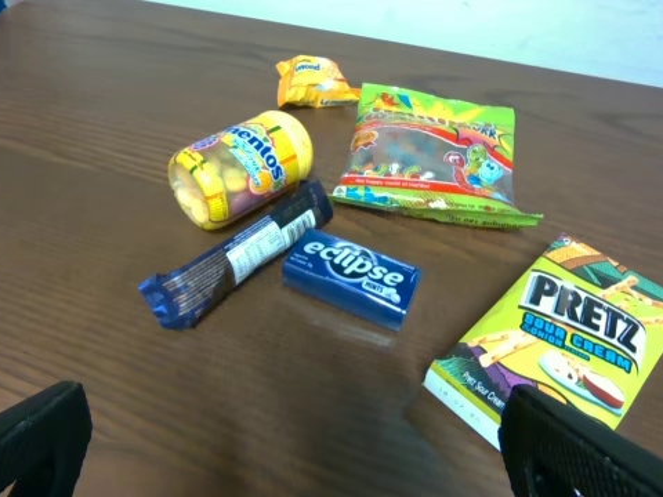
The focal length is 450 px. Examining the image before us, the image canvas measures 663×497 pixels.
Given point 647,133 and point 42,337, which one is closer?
point 42,337

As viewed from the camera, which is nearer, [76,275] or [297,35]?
[76,275]

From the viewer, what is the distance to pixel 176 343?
24.7cm

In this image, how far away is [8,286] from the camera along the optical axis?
0.848ft

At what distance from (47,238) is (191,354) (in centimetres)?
14.0

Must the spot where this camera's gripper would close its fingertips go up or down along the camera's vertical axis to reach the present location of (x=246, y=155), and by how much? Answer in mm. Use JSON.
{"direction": "up", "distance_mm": 93}

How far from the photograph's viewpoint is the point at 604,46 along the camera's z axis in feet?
1.780

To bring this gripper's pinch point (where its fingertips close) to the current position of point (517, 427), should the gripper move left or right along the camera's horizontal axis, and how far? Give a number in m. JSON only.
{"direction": "right", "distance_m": 0.047}

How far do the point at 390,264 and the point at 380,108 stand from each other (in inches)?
7.70

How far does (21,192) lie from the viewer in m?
0.314

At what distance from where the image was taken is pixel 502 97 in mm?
490

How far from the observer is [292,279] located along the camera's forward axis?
10.74 inches

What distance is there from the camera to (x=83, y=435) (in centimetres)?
9.0

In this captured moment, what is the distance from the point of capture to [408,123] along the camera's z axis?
386mm

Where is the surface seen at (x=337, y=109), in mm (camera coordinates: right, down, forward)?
(5, -135, 439)

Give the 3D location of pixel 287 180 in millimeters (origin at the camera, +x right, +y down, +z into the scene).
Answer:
(-31, -47, 309)

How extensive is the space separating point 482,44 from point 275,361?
0.498 meters

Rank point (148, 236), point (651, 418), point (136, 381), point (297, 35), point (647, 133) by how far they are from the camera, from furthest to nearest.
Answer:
point (297, 35)
point (647, 133)
point (148, 236)
point (651, 418)
point (136, 381)

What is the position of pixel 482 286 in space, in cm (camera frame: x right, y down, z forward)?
(9.8, 2.5, 30.2)

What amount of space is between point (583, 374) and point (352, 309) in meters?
0.119

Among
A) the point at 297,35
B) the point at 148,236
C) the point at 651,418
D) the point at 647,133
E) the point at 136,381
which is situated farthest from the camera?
the point at 297,35

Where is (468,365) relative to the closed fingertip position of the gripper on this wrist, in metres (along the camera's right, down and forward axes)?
(0.076, 0.023, 0.131)

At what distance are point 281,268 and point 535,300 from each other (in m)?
0.150

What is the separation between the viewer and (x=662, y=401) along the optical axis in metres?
0.260

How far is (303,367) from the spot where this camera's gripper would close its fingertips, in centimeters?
15.5

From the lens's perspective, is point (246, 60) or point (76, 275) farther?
point (246, 60)

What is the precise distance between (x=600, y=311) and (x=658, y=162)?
0.837 ft
